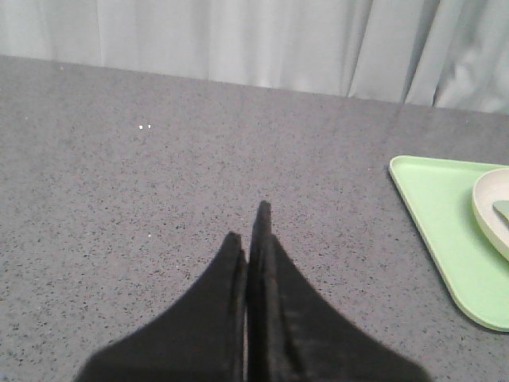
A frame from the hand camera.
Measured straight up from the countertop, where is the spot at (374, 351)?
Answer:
About 237 millimeters
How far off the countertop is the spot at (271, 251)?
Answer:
About 217 millimeters
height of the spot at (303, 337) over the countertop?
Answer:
About 234 millimeters
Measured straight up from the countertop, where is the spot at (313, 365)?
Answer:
About 239 millimeters
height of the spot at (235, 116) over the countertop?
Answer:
About 0 millimeters
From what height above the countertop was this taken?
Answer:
About 295 millimeters
